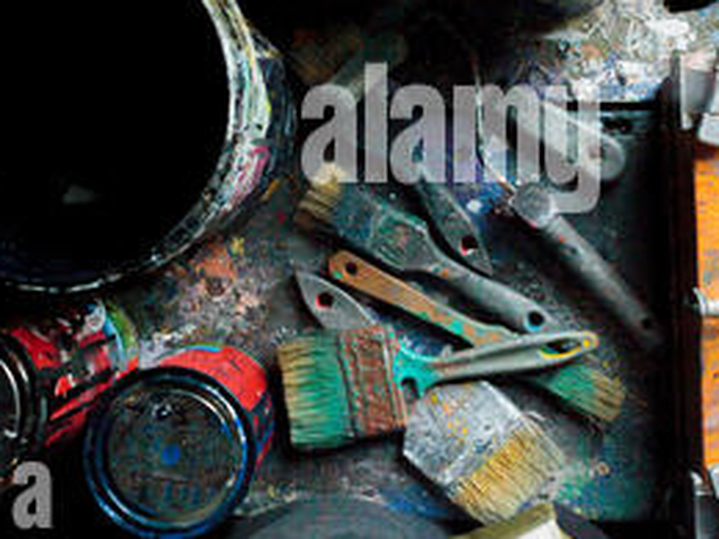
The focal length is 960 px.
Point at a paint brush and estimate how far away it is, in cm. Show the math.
Position in the image: (383, 374)
Edges: (286, 396), (595, 341)
Apparent size = √((595 − 286)² + (396 − 341)²) = 314 px
Real size ≈ 20.0 cm
Depth = focal length × real size / apparent size = 960 × 20.0 / 314 = 61.1 cm
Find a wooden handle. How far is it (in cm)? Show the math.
Position in the image: (410, 299)
Edges: (330, 261), (510, 338)
Apparent size = √((510 − 330)² + (338 − 261)²) = 196 px
Real size ≈ 12.7 cm
Depth = focal length × real size / apparent size = 960 × 12.7 / 196 = 62.2 cm
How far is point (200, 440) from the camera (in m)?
0.549
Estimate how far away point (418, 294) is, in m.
0.623
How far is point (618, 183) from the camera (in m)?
0.643
